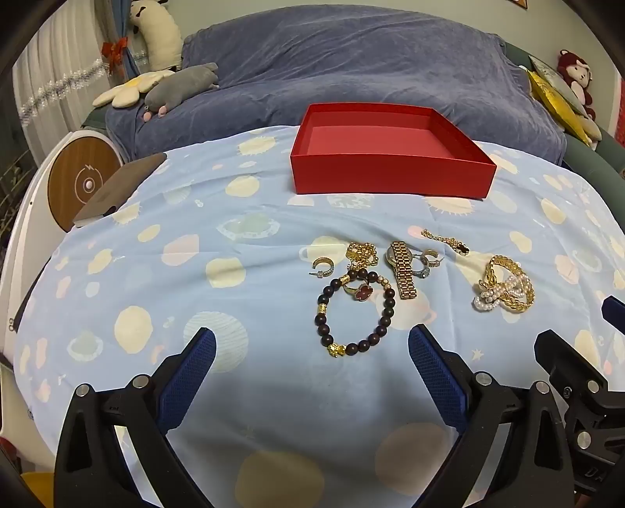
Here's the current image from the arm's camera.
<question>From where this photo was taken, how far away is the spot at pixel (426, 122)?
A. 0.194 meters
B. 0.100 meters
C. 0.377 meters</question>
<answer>C</answer>
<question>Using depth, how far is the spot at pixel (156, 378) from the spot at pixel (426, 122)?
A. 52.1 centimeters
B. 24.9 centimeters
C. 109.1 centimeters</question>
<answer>A</answer>
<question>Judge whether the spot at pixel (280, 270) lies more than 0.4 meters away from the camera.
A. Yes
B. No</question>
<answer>B</answer>
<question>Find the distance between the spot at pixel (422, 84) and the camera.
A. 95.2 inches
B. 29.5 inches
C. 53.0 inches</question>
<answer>B</answer>
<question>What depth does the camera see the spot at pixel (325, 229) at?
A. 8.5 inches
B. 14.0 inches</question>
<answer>A</answer>
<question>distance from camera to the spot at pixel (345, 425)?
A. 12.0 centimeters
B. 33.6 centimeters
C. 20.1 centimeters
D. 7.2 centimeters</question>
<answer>A</answer>
